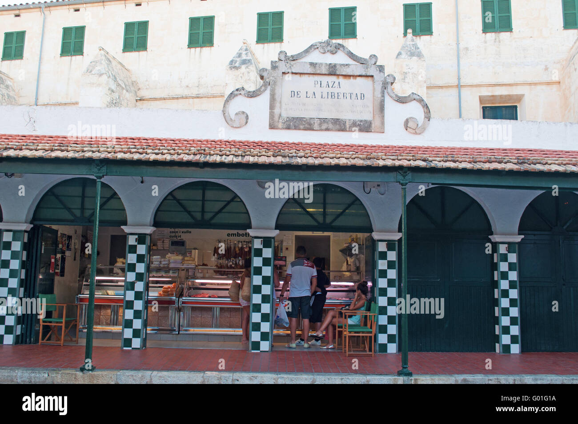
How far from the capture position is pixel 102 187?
1107 cm

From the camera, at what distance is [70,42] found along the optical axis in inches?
720

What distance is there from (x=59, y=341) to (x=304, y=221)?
5.99 m

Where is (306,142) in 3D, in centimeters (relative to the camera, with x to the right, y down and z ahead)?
(37, -147, 1068)

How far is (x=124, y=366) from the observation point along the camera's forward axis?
8.67 m

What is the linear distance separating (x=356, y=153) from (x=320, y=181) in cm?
85

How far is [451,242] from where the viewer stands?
36.8 feet

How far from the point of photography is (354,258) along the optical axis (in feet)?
43.8

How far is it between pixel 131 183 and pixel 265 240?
3136mm

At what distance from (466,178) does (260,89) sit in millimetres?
4679

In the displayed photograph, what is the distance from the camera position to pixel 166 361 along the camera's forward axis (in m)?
9.30

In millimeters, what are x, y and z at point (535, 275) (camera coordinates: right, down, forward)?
(5486, 1412, 11219)

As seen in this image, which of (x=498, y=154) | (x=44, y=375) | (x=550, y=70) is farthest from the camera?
(x=550, y=70)

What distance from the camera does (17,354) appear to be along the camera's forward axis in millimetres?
9633

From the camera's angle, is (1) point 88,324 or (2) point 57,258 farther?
(2) point 57,258

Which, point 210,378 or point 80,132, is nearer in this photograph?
point 210,378

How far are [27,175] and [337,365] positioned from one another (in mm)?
7651

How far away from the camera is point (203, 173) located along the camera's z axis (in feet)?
29.1

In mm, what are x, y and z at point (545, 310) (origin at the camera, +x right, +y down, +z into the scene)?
(5651, 2163, 11117)

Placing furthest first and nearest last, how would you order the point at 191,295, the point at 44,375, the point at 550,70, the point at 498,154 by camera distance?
the point at 550,70
the point at 191,295
the point at 498,154
the point at 44,375

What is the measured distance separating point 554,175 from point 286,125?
5271 millimetres

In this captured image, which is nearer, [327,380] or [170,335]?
[327,380]

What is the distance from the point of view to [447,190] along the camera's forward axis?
11.2 metres
